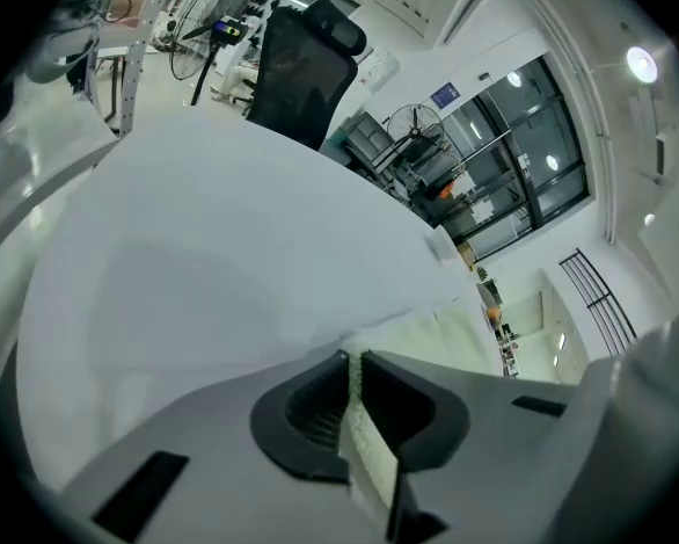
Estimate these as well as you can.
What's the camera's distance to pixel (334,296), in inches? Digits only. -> 5.5
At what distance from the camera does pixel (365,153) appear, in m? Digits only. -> 2.630
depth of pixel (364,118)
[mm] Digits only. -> 2238
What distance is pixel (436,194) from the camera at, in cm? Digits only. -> 279.7
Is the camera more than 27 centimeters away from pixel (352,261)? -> Nope.
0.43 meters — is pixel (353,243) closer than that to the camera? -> Yep.
